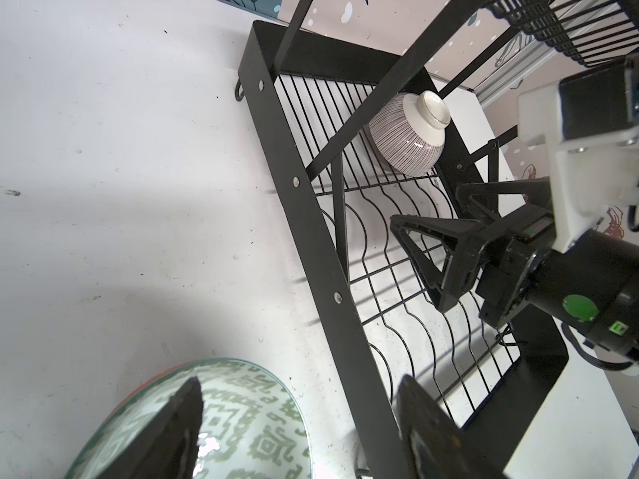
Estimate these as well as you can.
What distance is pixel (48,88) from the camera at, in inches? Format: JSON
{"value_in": 7.8}

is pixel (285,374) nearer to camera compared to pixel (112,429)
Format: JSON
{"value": false}

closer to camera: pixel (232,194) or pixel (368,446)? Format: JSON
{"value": "pixel (368,446)"}

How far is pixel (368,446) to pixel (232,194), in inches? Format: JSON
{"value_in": 8.7}

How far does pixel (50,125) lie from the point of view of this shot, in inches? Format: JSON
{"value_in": 7.5}

